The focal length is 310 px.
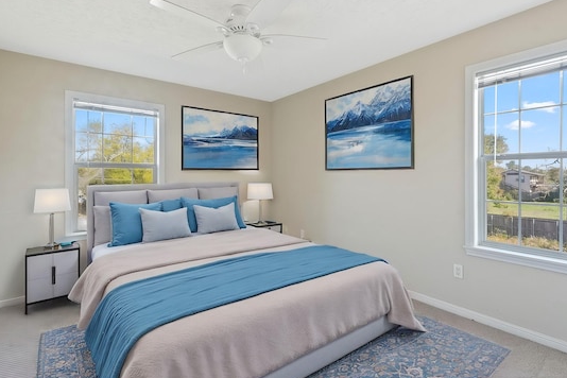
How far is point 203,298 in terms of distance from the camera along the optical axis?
180 cm

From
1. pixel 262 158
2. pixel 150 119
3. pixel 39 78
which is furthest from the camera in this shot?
pixel 262 158

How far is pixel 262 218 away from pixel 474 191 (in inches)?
127

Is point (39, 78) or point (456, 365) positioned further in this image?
point (39, 78)

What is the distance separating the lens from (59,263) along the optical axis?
309 cm

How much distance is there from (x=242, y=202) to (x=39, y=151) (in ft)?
8.66

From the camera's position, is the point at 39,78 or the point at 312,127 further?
the point at 312,127

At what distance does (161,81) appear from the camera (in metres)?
4.03

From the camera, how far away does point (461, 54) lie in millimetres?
2795

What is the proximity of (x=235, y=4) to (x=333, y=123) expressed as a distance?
7.26ft

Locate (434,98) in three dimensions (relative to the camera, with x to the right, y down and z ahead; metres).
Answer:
(1.51, -0.91, 3.02)

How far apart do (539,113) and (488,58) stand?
0.61 meters

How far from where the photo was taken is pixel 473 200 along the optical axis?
2779 millimetres

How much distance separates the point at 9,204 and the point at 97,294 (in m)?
1.90

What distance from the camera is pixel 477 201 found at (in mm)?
2799

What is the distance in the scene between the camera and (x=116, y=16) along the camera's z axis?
7.84 ft

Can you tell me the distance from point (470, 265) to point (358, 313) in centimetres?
136

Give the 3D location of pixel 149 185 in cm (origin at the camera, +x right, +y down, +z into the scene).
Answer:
(-169, -5, 384)

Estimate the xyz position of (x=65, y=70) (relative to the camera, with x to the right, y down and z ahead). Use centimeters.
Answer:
(-244, -133, 337)

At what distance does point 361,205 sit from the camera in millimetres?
3799

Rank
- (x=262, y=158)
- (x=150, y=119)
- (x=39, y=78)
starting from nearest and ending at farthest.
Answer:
(x=39, y=78)
(x=150, y=119)
(x=262, y=158)

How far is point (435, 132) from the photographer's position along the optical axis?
3.03 metres

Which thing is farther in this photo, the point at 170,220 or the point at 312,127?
the point at 312,127
